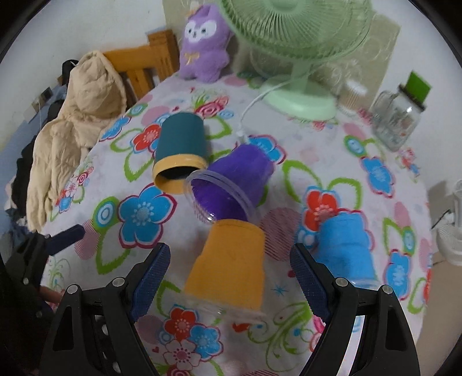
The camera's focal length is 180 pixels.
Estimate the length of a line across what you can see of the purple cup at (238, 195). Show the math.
Physical size ~ 6.6 cm
Opposite edges: (218, 160), (253, 221)
Apparent size = sqrt((253 - 218)**2 + (221 - 160)**2) = 70 px
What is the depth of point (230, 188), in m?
0.140
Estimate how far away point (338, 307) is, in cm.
5.5
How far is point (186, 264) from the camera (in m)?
0.183
